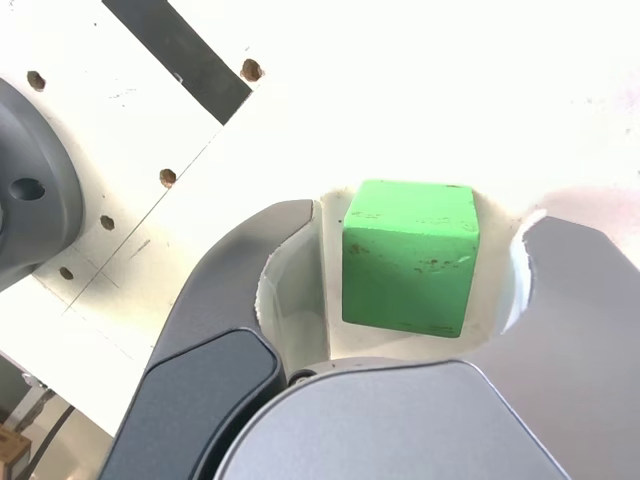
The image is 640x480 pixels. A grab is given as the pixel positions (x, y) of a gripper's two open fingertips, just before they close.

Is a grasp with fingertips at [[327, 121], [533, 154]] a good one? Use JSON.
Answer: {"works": false, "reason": "slips"}

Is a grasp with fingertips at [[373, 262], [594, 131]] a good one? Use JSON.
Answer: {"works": false, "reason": "finger_hits_object"}

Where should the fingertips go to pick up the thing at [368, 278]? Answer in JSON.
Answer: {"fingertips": [[329, 231], [496, 247]]}

